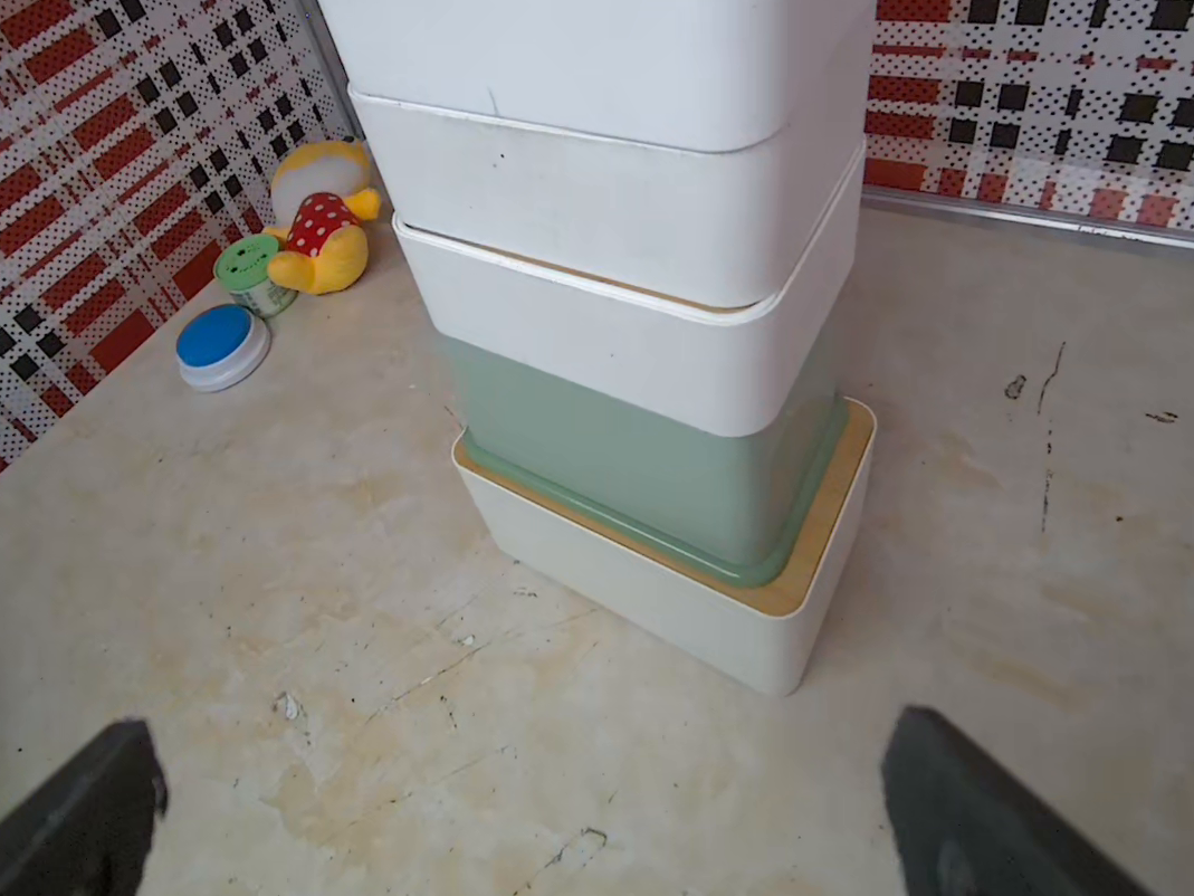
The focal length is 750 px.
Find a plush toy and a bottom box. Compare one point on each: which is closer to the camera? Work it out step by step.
Plush toy: pixel (322, 180), depth ≈ 76.6 cm
Bottom box: pixel (746, 631), depth ≈ 36.7 cm
Depths: 36.7 < 76.6
Answer: bottom box
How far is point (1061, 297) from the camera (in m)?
0.535
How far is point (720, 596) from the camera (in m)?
0.358
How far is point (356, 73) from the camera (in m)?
0.283
